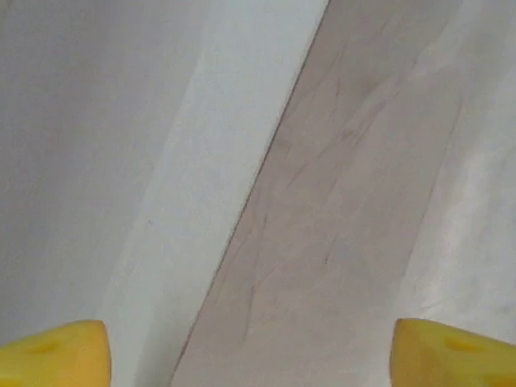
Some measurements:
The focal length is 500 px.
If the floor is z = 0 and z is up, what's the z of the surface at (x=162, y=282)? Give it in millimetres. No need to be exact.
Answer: 128mm
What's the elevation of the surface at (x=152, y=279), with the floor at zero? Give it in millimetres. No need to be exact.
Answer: 127mm
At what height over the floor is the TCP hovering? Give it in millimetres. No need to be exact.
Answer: 147mm
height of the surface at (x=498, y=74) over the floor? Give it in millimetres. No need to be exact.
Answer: 0mm
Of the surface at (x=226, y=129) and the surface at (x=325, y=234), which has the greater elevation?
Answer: the surface at (x=226, y=129)
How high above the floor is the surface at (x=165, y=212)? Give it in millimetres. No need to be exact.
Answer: 130mm
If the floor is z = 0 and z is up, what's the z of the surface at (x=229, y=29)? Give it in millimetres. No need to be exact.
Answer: 141mm
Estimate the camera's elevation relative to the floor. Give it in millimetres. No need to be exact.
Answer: 245mm
